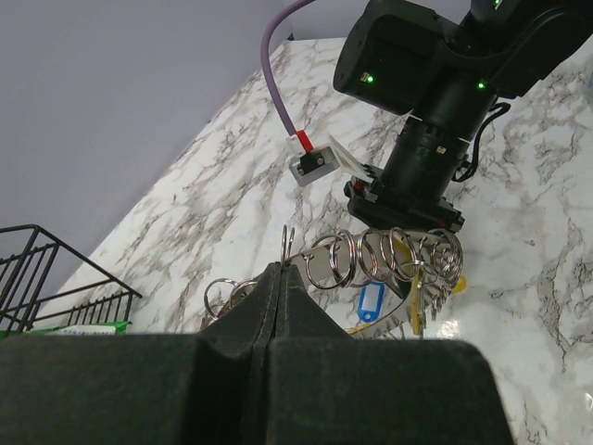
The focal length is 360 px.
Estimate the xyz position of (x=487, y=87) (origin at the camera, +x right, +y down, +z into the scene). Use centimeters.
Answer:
(13.2, -9.7, 25.1)

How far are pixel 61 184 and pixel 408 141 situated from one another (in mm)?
523

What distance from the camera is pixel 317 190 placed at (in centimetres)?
51.5

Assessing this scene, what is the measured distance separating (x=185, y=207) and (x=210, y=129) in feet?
0.672

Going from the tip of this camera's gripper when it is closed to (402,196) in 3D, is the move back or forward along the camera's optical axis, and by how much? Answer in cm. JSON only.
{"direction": "forward", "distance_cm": 14.0}

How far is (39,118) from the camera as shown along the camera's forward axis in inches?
19.99

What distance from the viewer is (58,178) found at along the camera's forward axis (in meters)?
0.547

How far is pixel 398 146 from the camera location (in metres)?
0.298

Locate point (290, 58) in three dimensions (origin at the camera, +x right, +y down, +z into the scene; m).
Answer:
(-0.019, -0.367, 0.790)

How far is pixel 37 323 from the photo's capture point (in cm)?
53.5

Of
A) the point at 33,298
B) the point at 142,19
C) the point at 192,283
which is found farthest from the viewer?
the point at 142,19

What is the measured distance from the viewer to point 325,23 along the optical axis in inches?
32.35

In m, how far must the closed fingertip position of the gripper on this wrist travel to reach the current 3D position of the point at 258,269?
0.321

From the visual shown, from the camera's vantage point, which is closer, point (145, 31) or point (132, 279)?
point (132, 279)

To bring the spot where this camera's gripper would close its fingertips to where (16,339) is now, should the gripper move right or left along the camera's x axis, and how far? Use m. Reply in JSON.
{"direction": "left", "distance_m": 0.021}

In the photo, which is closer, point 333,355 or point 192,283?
point 333,355

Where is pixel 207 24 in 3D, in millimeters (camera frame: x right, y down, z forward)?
(-177, -389, 693)

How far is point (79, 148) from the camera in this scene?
1.838 ft

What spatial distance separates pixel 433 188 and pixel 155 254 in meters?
0.424

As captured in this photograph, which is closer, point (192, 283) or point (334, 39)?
point (192, 283)

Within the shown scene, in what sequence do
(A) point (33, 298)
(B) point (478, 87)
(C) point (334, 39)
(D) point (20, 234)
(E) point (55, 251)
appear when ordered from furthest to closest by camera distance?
(C) point (334, 39)
(D) point (20, 234)
(E) point (55, 251)
(A) point (33, 298)
(B) point (478, 87)

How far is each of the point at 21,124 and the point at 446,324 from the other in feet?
1.938

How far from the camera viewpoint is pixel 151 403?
30mm

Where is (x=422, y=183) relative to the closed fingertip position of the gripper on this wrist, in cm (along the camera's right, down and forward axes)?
(10.5, -5.3, 13.8)

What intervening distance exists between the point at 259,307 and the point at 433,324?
0.298 m

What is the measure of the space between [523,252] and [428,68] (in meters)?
0.225

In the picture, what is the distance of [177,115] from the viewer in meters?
0.687
